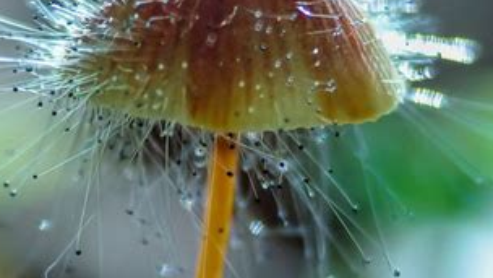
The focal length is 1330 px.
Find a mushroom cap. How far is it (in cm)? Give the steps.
Pixel: (239, 34)
Edge pixels: (93, 18), (388, 54)
Apparent size = sqrt((388 - 93)^2 + (54 - 18)^2) = 297 px
True size ≈ 1.3 cm
Depth = focal length * true size / apparent size = 1330 * 1.3 / 297 = 5.8 cm
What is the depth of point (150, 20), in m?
0.058
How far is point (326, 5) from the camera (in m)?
0.059
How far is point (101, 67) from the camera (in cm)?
5.8
